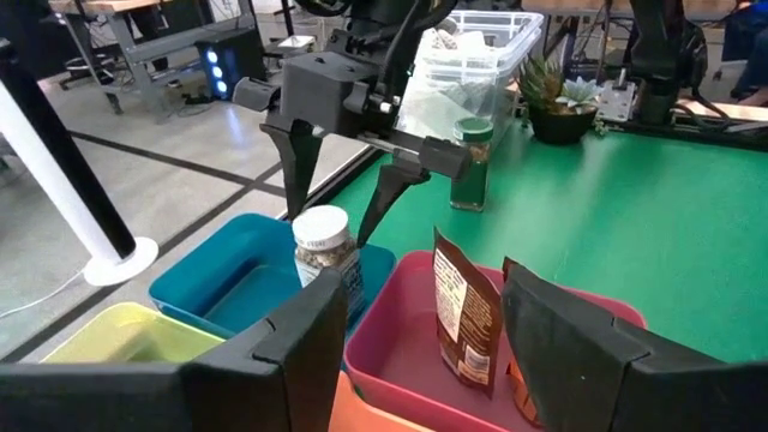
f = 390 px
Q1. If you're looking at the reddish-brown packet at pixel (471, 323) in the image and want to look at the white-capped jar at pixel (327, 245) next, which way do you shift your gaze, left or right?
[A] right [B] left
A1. [B] left

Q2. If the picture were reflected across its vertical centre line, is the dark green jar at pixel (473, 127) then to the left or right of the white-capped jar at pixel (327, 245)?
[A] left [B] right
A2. [A] left

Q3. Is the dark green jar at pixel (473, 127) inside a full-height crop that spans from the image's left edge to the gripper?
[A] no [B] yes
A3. [A] no

